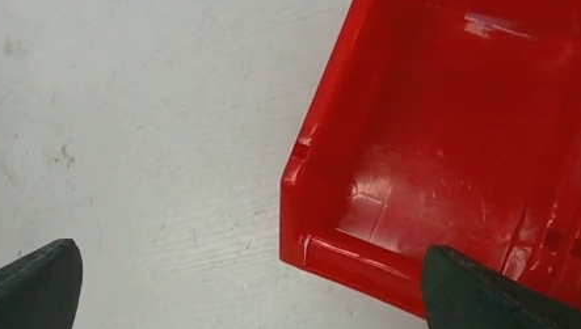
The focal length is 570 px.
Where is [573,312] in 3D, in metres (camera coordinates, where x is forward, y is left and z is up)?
(0.098, -0.048, -0.025)

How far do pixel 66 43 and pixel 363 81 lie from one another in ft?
0.74

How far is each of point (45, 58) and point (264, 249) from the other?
0.21 meters

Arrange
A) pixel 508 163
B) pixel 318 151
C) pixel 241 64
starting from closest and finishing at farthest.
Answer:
pixel 318 151
pixel 508 163
pixel 241 64

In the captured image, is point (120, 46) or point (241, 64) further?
point (120, 46)

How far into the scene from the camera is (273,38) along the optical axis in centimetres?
36.4

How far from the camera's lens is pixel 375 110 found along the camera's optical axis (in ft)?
1.11

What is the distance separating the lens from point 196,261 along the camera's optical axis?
1.157ft

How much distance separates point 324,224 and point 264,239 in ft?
0.15

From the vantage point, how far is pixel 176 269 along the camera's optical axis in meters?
0.35

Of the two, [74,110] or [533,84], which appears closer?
[533,84]

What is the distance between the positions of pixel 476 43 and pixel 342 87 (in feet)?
0.34

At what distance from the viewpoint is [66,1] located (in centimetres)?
40.8

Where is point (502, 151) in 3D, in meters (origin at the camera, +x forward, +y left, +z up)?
(0.318, -0.116, 0.007)

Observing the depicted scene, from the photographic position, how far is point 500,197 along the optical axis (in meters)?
0.31

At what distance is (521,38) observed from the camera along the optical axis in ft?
1.06

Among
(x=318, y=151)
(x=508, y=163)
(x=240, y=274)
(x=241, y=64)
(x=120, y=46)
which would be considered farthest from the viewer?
(x=120, y=46)

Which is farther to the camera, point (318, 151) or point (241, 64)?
point (241, 64)

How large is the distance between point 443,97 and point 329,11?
0.09m

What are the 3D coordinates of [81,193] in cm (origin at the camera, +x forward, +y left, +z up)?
(38.0, 14.2, -2.0)

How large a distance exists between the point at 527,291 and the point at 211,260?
264 mm

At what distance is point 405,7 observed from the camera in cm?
32.1

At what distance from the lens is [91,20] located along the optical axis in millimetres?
400
